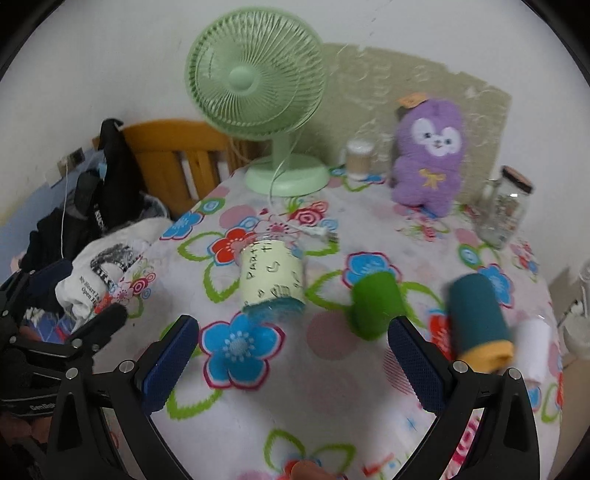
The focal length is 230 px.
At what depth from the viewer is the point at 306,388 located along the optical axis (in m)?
0.18

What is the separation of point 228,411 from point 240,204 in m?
0.32

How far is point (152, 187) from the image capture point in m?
0.76

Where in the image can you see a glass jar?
[506,206]

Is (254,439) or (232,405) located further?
(232,405)

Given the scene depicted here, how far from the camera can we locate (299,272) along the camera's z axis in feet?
0.69

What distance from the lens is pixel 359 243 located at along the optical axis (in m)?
0.31

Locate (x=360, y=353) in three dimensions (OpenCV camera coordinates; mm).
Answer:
(66, 98, 200)

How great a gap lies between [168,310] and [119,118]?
89.6 cm

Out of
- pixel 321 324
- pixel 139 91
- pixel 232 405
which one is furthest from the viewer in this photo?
pixel 139 91

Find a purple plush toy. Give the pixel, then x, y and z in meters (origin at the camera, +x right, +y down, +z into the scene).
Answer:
(428, 155), at (0.226, -0.163, 0.306)

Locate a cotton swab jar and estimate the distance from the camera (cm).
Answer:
(358, 156), 40.7 cm

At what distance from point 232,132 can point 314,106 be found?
134 millimetres

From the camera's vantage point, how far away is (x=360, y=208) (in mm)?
369

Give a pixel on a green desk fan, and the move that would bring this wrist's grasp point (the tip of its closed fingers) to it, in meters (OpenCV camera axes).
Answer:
[258, 74], offset (-0.045, -0.264, 0.092)

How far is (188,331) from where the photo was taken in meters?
0.09

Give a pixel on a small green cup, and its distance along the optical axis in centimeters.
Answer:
(375, 305), 19.1 centimeters

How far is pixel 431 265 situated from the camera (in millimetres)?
276

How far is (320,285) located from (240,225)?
160 millimetres

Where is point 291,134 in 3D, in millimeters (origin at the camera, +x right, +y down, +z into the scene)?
(-4, -224, 388)

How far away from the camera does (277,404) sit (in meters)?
0.17

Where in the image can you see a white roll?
[534,346]

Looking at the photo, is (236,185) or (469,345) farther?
(236,185)
